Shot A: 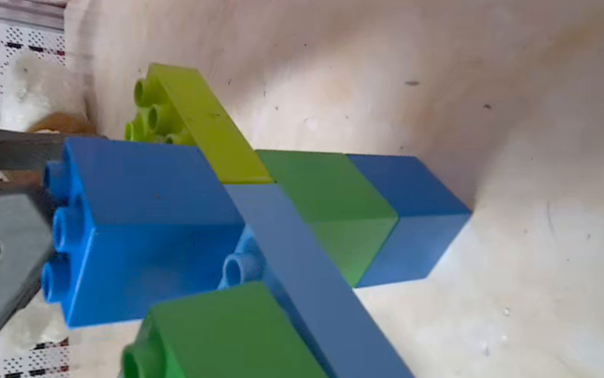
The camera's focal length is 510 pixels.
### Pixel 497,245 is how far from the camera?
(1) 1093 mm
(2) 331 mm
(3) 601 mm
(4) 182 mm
4

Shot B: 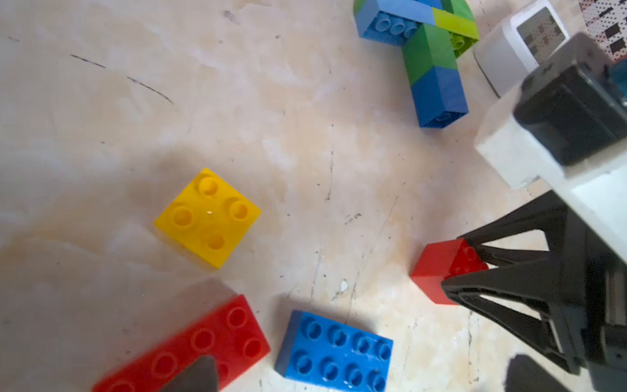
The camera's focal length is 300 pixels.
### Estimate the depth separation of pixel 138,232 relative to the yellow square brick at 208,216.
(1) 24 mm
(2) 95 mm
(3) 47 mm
1

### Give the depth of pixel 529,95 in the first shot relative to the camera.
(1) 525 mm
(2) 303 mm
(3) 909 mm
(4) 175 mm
4

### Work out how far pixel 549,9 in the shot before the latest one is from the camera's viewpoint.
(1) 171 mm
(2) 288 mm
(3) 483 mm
1

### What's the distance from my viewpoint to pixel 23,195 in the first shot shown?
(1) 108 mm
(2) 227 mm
1

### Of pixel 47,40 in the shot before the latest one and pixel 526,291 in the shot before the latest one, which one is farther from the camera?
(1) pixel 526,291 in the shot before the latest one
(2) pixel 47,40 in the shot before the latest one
2

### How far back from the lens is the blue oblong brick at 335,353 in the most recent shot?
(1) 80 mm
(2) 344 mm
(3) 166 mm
3

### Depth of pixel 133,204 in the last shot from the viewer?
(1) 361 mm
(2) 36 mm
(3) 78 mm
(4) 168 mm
4

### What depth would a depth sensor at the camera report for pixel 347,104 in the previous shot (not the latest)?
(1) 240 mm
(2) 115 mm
1

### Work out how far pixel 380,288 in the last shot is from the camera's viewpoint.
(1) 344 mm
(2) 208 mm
2

